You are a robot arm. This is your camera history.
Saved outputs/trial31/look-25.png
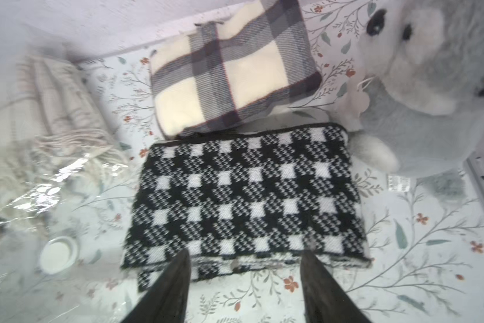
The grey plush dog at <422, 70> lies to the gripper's right.
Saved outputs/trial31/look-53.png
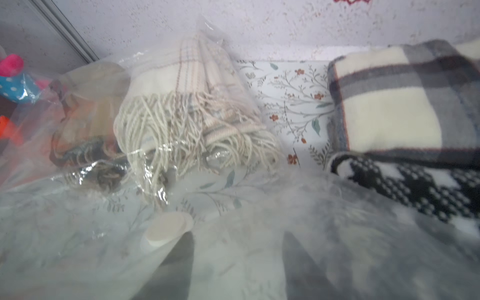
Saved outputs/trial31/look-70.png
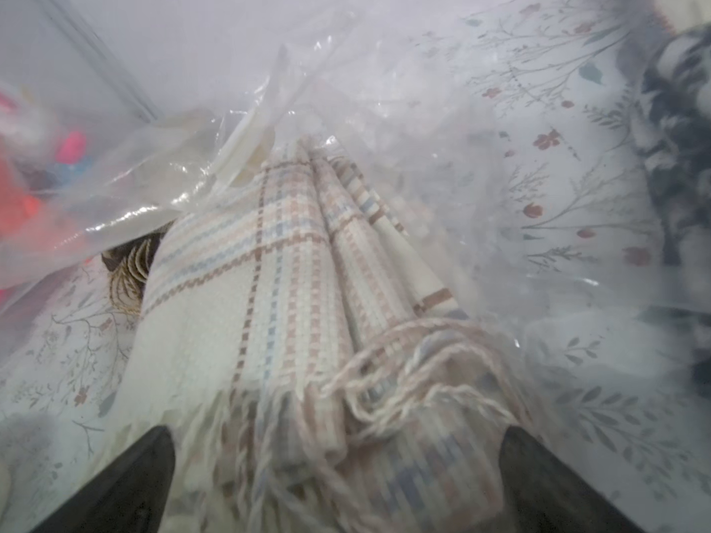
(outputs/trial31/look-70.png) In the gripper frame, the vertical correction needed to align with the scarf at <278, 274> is 0.1 in up.
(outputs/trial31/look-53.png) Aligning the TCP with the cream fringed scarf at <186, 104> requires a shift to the left.
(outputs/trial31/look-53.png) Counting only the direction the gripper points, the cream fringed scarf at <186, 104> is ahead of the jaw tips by 7.5 in.
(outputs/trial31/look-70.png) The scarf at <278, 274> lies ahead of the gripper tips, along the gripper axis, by 3.6 in.
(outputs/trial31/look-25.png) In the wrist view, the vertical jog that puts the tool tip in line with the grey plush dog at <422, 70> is 2.9 in up.
